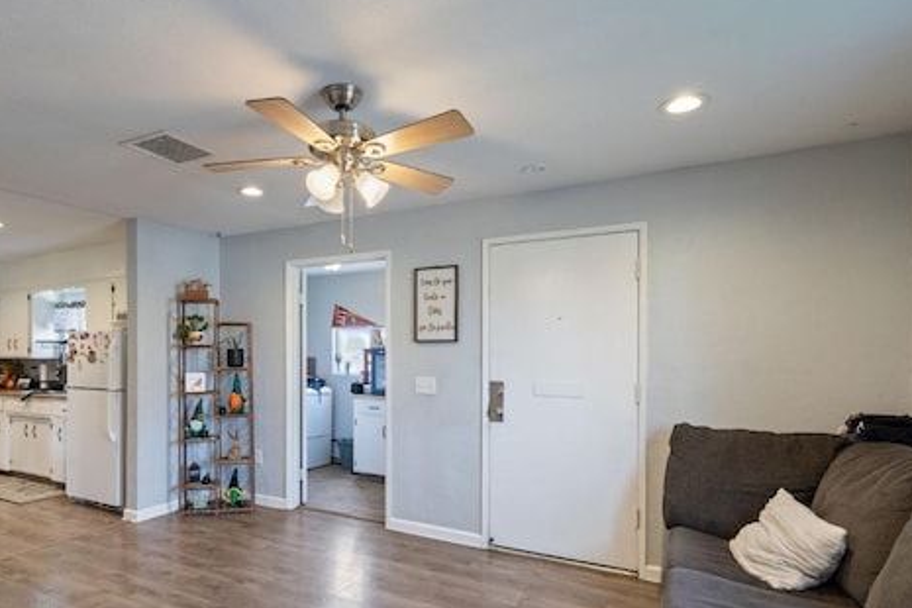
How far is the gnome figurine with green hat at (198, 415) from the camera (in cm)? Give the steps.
Edge pixels: (198, 398), (203, 437)
True size ~ 34.1 cm
Size in pixels = sqrt((203 - 198)**2 + (437 - 398)**2) = 39 px
Focal length ~ 550 px
Depth = focal length * true size / size in pixels = 550 * 34.1 / 39 = 480.9 cm
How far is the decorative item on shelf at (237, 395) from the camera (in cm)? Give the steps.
Edge pixels: (236, 373), (236, 413)
True size ~ 35.4 cm
Size in pixels = 413 - 373 = 40 px
Depth = focal length * true size / size in pixels = 550 * 35.4 / 40 = 486.8 cm
